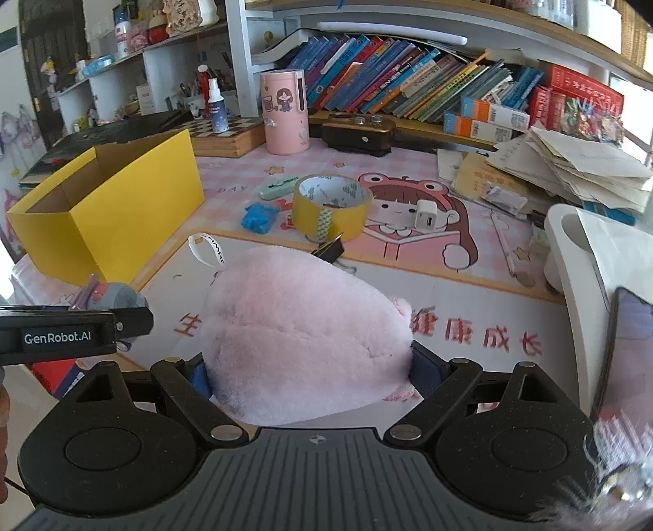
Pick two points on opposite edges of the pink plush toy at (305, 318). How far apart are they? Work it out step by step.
Physical span ≈ 6.0 cm
Edge pixels: (301, 251), (311, 418)
Apparent span = √((311 - 301)² + (418 - 251)²) = 167 px
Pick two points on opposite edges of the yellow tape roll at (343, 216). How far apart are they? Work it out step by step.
Physical span ≈ 8.2 cm
Edge pixels: (292, 208), (368, 210)
Apparent span = √((368 - 292)² + (210 - 208)²) = 76 px
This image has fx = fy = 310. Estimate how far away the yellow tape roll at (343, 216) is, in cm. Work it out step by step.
Distance = focal length × physical span / apparent span = 310 × 8.2 / 76 = 33.4 cm
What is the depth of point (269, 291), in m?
0.099
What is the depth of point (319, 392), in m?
0.097
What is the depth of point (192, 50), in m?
0.809
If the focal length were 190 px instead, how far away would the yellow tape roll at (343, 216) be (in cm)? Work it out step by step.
Distance = focal length × physical span / apparent span = 190 × 8.2 / 76 = 20.5 cm
